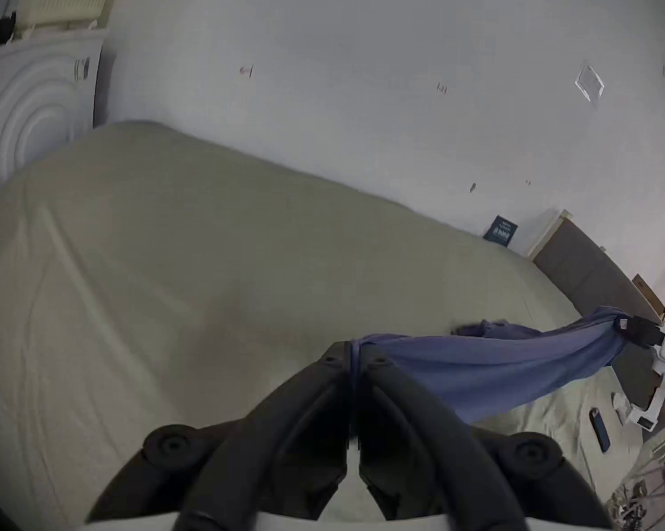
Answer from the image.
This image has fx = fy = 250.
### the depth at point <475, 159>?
84.6 centimetres.

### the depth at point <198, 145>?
69.9 centimetres.

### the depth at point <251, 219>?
51.5 centimetres.

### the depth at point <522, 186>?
91.1 centimetres.

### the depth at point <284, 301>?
39.0 centimetres.

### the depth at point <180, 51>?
57.5 centimetres.

